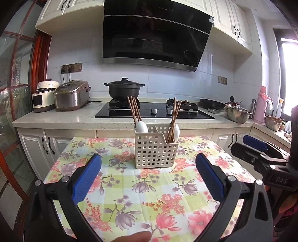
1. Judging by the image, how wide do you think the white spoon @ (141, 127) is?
roughly 35 millimeters
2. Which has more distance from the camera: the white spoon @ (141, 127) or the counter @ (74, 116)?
The counter.
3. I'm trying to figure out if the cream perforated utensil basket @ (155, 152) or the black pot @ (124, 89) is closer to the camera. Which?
The cream perforated utensil basket sits closer.
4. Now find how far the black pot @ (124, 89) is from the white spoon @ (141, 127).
Roughly 454 millimeters.
